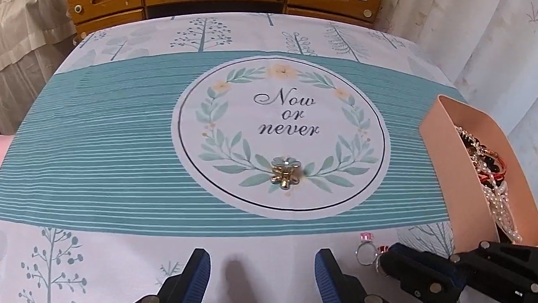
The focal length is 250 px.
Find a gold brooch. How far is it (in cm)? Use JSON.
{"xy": [284, 174], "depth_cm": 18.2}
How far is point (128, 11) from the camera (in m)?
0.640
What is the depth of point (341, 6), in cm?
67.7
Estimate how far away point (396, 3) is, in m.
0.571
